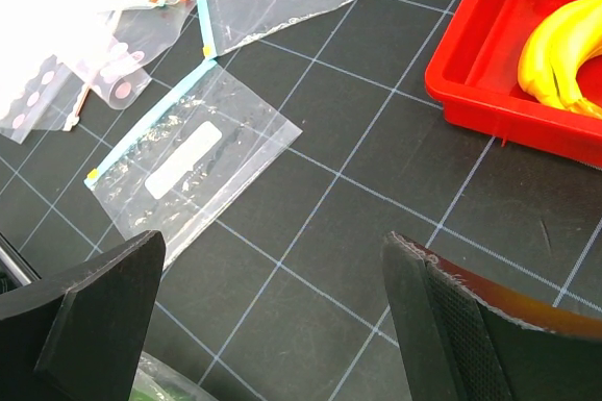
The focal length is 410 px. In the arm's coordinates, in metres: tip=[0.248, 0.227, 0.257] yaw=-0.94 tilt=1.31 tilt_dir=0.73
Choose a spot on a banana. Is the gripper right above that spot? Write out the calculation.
Banana: at (550, 61)
Spot straight below the gripper: (366, 319)
Error right in the image: about 0.171 m
Error up in the image: about 0.186 m
Image right, in the arm's axes = (cos(yaw), sin(yaw)) = (cos(-0.94), sin(-0.94)) = (0.590, -0.808)
Image up, in the arm's axes = (-sin(yaw), cos(yaw)) = (0.808, 0.590)
Move = error right * image right + error up * image up = 0.171 * (0.590, -0.808) + 0.186 * (0.808, 0.590) = (0.251, -0.028) m
New position = tip + move = (0.248, 0.227) + (0.251, -0.028) = (0.499, 0.199) m
Length of the move = sqrt(0.251^2 + (-0.028)^2) = 0.253 m
Lined up (within 0.02 m)? 0.253 >= 0.02, so no
